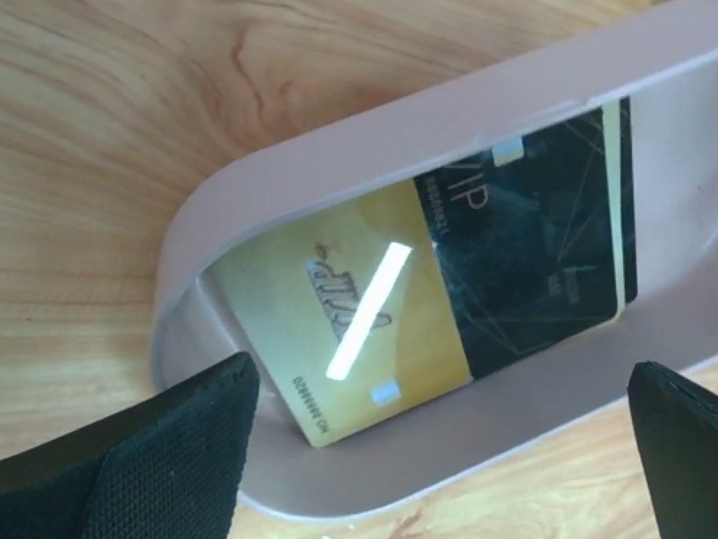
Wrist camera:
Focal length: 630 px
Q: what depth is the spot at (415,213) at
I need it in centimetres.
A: 16.2 centimetres
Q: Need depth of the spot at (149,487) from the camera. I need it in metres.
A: 0.102 metres
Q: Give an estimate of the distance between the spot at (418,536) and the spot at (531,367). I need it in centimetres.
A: 10.4 centimetres
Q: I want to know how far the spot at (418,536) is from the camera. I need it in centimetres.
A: 25.5 centimetres
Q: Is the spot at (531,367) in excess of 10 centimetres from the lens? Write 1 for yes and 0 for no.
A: 1
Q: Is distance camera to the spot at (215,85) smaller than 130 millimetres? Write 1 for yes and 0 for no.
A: 0
